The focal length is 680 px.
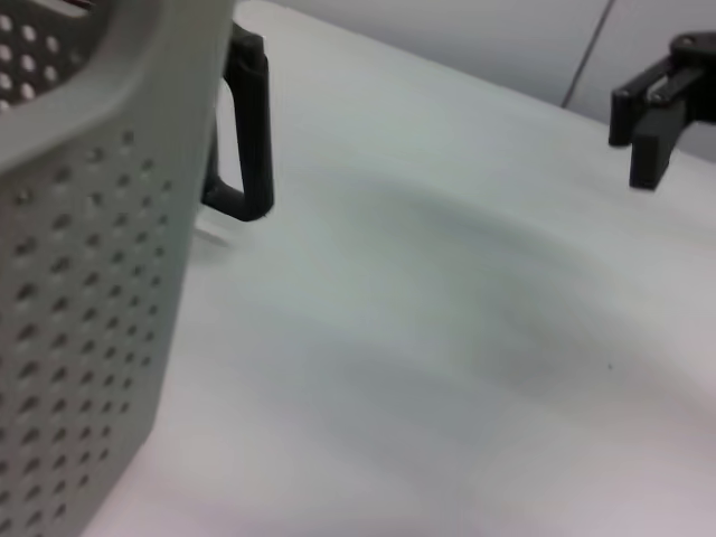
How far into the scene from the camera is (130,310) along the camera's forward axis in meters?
0.177

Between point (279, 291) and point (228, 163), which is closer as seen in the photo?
point (279, 291)

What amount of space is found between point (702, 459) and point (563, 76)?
0.535 m

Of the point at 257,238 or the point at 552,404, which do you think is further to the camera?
the point at 257,238

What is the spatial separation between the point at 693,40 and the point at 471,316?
172mm

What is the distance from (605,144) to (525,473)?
17.23 inches

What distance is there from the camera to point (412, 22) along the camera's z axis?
0.760 m

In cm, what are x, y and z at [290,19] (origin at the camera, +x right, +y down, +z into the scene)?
(-6.4, -26.8, 72.3)

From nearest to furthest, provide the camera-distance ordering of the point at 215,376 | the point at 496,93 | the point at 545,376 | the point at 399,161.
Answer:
the point at 215,376 → the point at 545,376 → the point at 399,161 → the point at 496,93

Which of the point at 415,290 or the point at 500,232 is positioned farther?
the point at 500,232

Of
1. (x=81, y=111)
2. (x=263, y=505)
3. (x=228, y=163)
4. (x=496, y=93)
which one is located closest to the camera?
(x=81, y=111)

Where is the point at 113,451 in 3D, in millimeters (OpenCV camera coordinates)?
(-71, 53, 205)

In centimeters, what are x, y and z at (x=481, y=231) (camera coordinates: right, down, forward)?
(8.5, -2.8, 44.4)

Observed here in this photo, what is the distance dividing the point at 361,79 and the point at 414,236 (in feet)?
0.852

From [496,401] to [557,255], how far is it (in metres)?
0.160

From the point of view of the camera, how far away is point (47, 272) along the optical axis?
13.1 cm

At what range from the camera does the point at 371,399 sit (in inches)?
11.67

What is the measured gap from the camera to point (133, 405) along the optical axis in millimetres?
207

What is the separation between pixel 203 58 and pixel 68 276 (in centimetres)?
5.9

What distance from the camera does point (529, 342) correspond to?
0.357 m

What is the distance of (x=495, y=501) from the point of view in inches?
10.53

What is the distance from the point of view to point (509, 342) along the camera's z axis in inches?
13.88

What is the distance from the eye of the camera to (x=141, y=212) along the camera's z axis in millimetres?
161
